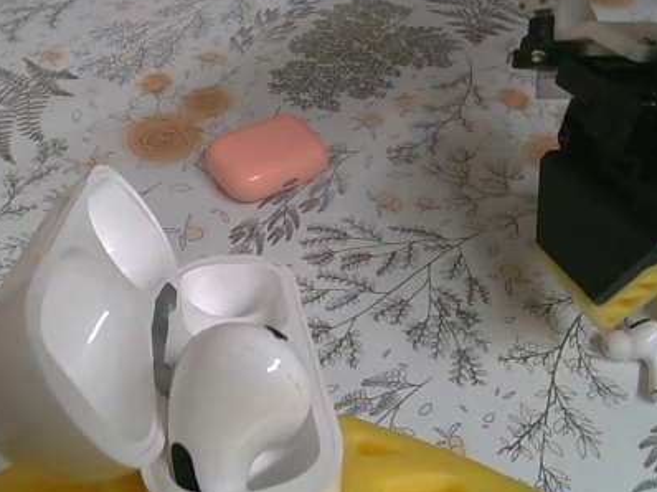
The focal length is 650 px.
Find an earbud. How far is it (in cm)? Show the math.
Location: (240, 392)
Edge pixels: (169, 407), (309, 407)
Apparent size = 309 - 169 = 140 px
Real size ~ 1.4 cm
Depth = focal length * real size / apparent size = 650 * 1.4 / 140 = 6.5 cm
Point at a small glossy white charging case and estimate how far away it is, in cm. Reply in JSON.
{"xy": [71, 339], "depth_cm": 6.3}
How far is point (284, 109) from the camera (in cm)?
38.6
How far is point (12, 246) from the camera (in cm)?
30.8
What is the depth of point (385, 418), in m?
0.243
